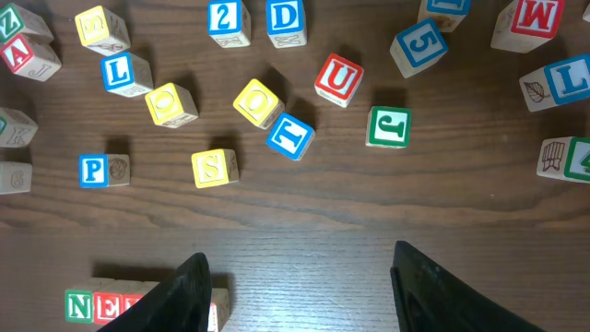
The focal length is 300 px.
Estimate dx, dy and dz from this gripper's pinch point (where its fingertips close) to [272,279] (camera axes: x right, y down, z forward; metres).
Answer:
(-0.018, 0.073, 0.183)

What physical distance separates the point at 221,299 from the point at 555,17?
346 mm

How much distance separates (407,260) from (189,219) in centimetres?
24.6

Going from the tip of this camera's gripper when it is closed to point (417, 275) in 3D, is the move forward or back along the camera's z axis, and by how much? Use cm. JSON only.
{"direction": "back", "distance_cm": 1.7}

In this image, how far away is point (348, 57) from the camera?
266 mm

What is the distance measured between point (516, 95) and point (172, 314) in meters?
0.292

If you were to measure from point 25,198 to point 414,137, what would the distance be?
1.323 feet

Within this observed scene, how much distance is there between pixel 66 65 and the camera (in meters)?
0.311

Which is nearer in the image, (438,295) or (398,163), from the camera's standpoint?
(438,295)

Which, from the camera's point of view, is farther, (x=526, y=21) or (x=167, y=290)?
(x=526, y=21)

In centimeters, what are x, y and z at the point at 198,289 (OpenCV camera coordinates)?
(-2.7, 3.7, 8.8)

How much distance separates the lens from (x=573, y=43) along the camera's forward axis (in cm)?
23.9

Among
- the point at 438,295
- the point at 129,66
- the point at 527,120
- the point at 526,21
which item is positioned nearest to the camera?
the point at 438,295

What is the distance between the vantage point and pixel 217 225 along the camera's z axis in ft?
0.939

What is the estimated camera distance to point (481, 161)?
0.819 feet

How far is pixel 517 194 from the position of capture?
0.805 feet

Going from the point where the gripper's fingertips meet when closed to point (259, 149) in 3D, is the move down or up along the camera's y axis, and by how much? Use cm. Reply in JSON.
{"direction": "up", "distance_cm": 4.9}

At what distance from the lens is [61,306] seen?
314 mm

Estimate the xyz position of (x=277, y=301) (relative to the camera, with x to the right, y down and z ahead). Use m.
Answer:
(-0.013, 0.127, 0.278)

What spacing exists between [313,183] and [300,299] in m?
0.108

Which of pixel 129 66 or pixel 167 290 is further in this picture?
pixel 129 66

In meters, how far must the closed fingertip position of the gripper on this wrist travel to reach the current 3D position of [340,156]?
0.183

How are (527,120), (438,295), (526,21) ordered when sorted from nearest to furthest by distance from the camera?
(438,295) < (526,21) < (527,120)

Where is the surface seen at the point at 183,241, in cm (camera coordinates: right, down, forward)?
(-10.6, 7.5, 29.2)

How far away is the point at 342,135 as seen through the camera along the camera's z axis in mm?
267

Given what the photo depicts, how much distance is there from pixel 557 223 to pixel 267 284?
250 millimetres

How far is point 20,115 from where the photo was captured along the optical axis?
30.9cm
